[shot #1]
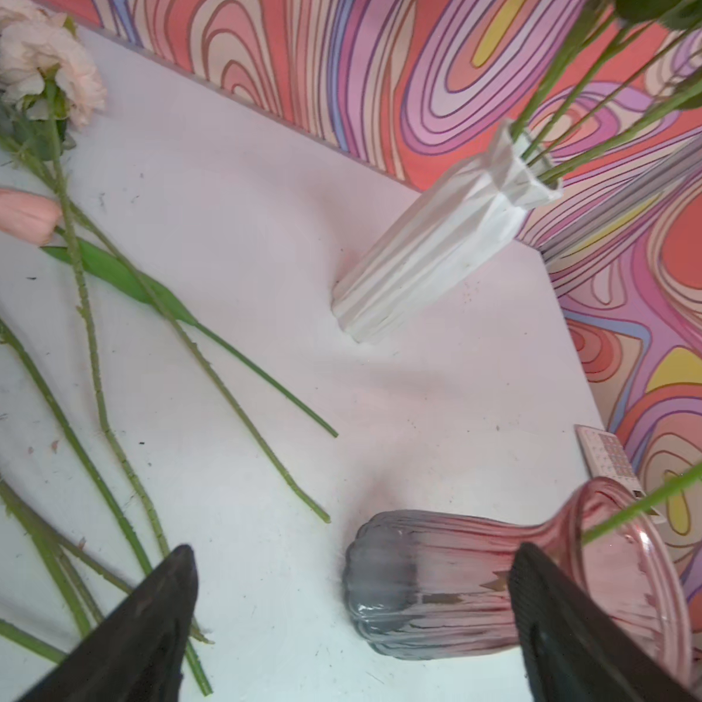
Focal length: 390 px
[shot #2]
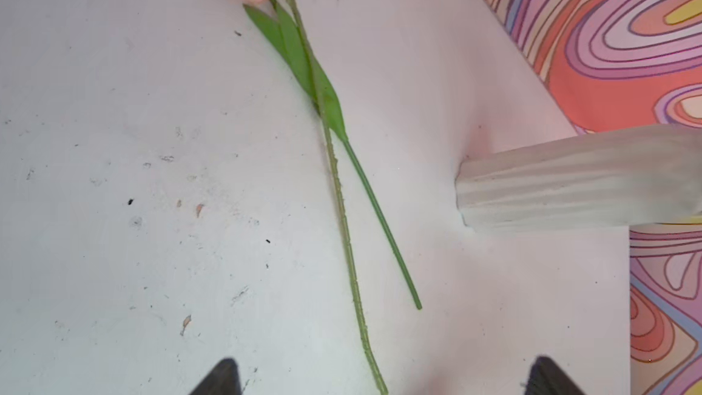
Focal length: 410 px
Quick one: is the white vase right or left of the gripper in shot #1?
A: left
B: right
B
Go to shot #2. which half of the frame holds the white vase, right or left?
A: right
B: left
A
